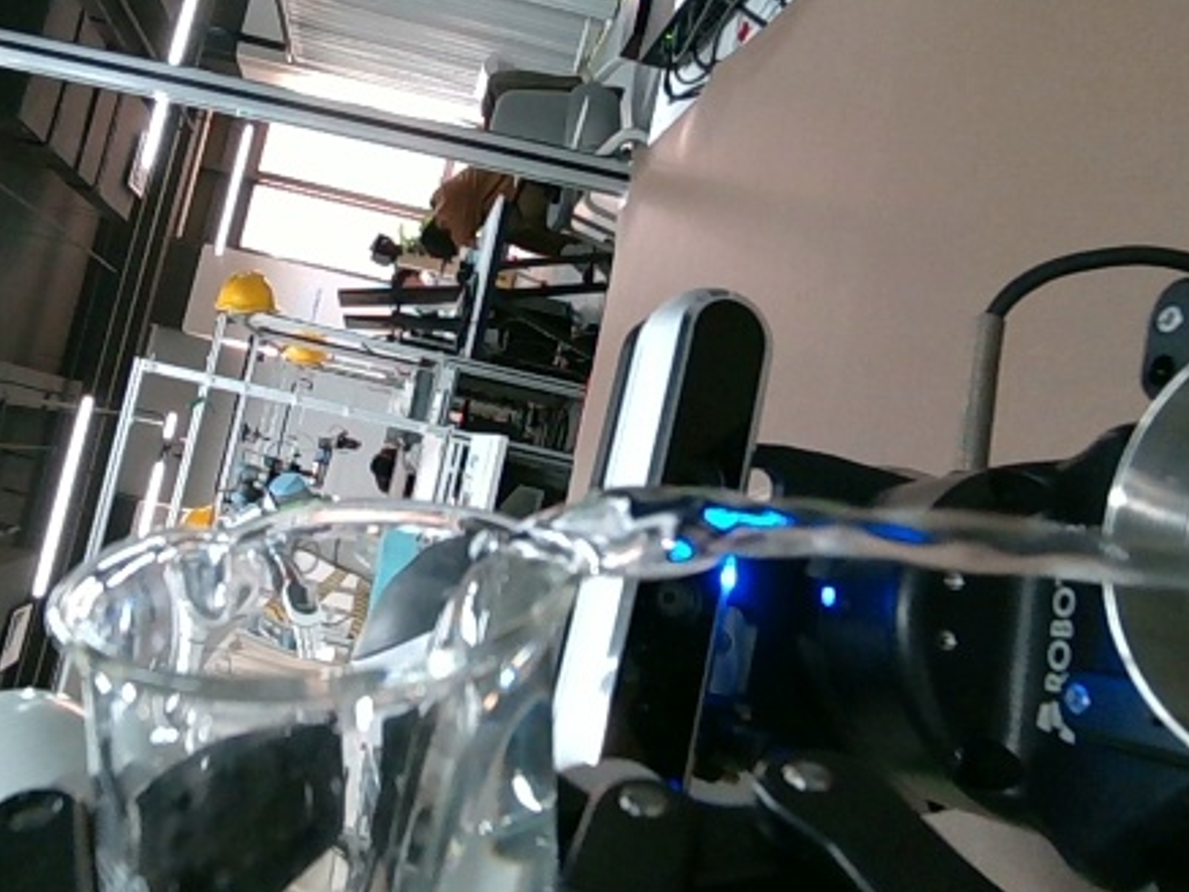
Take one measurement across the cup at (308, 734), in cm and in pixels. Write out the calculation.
True span: about 4.9 cm
Endpoints: (91, 734), (550, 734)
Span in the image = 550 - 91 = 459 px
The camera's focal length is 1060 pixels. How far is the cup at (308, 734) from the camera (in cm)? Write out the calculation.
Distance = focal length * true span / span in the image = 1060 * 4.9 / 459 = 11.3 cm
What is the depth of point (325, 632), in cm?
14.1
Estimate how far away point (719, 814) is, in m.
0.111
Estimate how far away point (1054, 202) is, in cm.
44.5
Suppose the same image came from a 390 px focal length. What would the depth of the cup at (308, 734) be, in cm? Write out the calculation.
Distance = focal length * true span / span in the image = 390 * 4.9 / 459 = 4.2 cm
